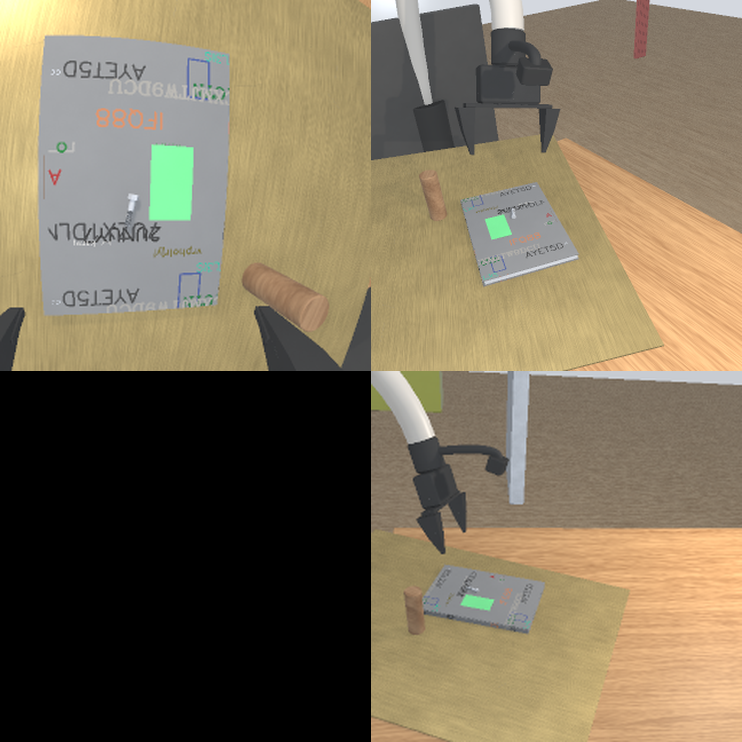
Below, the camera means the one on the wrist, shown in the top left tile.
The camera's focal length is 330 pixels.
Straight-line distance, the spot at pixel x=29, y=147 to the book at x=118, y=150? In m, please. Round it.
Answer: 0.06m
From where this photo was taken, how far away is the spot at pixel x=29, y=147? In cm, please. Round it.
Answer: 19cm
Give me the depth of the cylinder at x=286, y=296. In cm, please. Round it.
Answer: 20cm
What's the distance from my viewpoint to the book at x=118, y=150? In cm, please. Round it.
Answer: 21cm
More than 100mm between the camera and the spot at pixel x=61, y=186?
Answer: yes
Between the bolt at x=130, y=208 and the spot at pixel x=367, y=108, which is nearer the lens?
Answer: the bolt at x=130, y=208
